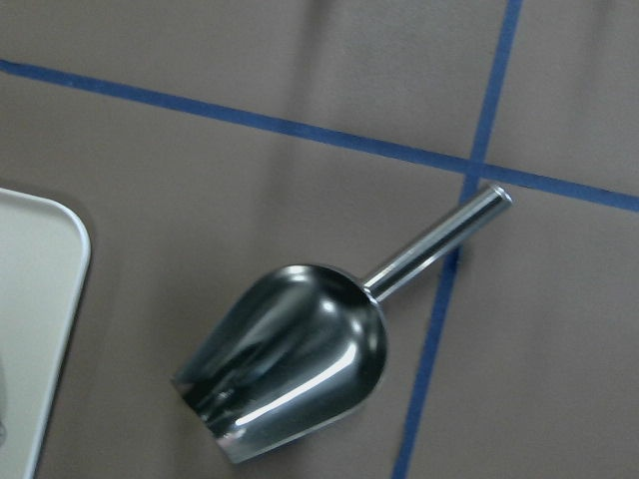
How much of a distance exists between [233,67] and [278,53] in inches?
1.28

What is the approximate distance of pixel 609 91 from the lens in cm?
30.8

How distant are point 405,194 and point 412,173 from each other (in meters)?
0.015

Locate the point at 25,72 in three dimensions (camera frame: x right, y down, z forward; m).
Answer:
(-0.210, -0.118, 0.327)

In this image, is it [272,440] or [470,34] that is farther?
[470,34]

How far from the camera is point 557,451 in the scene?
30.4 cm

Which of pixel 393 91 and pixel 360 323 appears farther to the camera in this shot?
pixel 393 91

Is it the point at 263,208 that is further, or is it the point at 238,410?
the point at 263,208

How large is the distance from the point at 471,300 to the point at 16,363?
315 mm

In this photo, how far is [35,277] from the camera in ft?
1.045

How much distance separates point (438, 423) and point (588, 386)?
102 millimetres

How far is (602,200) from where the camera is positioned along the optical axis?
30.7 cm

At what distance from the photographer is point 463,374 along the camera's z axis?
0.308 m

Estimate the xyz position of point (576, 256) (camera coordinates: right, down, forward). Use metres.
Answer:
(0.170, 0.013, 0.307)

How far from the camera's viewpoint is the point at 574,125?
1.013 ft

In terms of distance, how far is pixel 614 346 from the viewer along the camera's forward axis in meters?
0.304

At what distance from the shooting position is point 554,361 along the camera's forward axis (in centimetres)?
30.6

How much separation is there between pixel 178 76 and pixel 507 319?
0.918 feet

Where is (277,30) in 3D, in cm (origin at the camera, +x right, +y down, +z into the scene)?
(-3.0, -14.4, 31.9)

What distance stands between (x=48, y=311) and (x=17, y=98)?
15.3 centimetres

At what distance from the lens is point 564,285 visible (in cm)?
30.6
